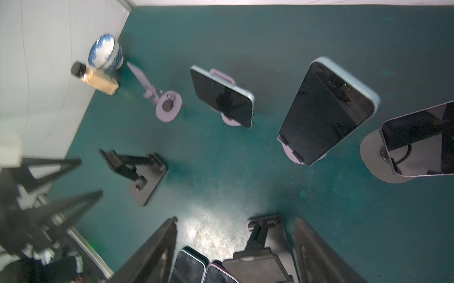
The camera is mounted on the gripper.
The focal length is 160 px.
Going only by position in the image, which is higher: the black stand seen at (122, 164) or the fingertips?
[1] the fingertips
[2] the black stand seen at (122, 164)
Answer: 2
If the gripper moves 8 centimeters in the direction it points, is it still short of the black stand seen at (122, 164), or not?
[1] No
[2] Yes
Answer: 2
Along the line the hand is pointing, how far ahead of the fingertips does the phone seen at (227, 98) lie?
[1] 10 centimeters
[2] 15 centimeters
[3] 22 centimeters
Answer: 3
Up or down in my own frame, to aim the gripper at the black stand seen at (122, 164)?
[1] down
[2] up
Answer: 1
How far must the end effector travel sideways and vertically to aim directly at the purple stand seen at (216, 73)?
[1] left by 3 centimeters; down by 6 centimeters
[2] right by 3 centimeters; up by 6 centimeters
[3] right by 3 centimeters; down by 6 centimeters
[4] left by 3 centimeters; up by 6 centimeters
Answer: 4
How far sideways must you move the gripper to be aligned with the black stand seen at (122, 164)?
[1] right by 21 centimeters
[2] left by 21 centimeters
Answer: 2
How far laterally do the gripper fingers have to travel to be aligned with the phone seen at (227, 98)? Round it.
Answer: left by 1 centimeter
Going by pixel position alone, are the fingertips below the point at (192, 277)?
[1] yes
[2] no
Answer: 2
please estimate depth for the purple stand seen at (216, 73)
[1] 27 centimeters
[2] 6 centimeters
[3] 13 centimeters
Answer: 1
